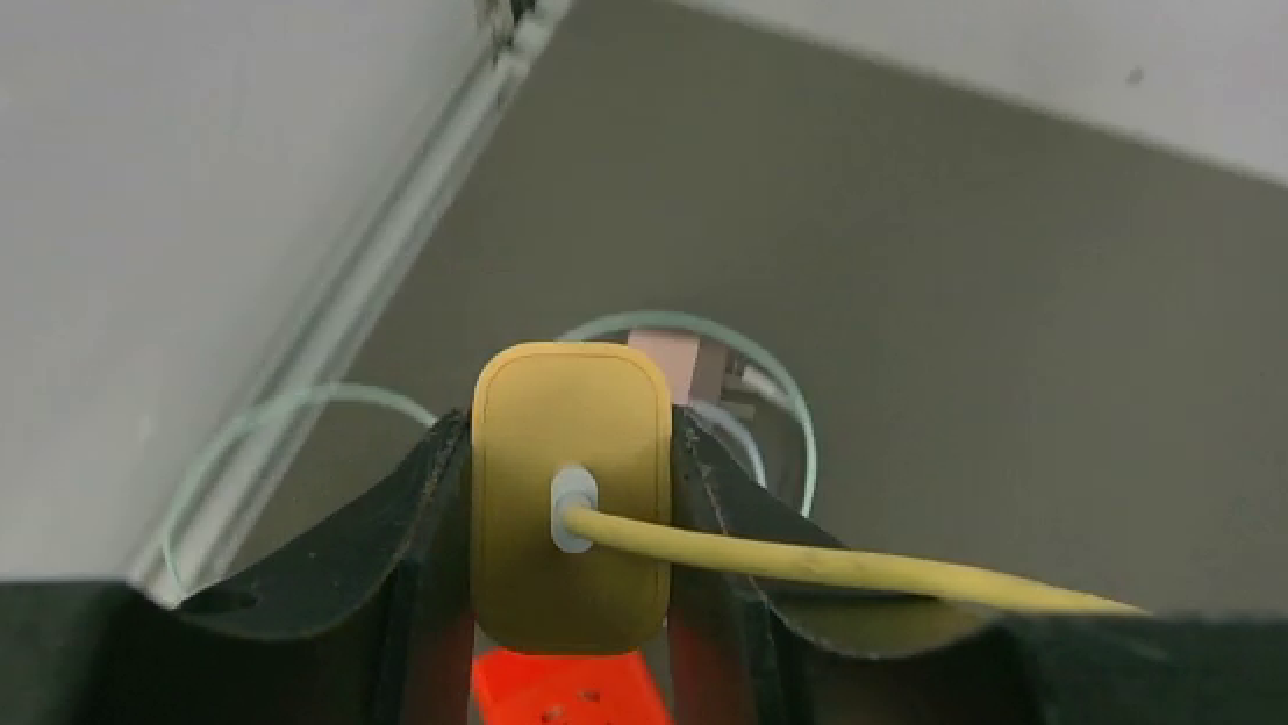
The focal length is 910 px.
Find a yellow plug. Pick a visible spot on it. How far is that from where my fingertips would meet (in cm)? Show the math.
Where the fingertips would meet: pixel (570, 430), depth ≈ 14.9 cm
Yellow plug: pixel (570, 417), depth ≈ 13.3 cm
Forward = object depth - fingertip depth = 13.3 - 14.9 = -1.6 cm
Right of the fingertips ≈ 0.0 cm
Down from the fingertips ≈ -0.4 cm
Total distance = √(forward² + right² + down²) = √((-1.6)² + 0.0² + (-0.4)²) = 1.6 cm
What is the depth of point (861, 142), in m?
0.466
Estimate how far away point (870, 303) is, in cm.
42.8
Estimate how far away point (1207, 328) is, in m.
0.407
